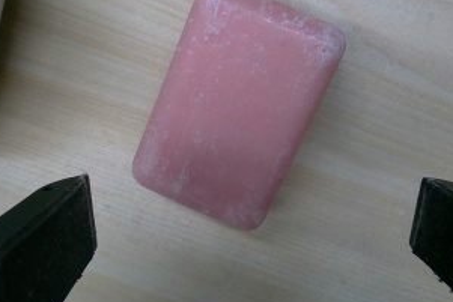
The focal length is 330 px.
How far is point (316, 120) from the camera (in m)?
0.135
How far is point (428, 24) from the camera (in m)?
0.125
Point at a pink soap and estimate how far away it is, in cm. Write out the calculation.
Location: (240, 105)
Edges: (167, 74), (303, 135)
Apparent span = √((303 − 167)² + (135 − 74)²) = 149 px
Actual span ≈ 5.1 cm
Distance = focal length × actual span / apparent span = 330 × 5.1 / 149 = 11.3 cm
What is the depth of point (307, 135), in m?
0.137
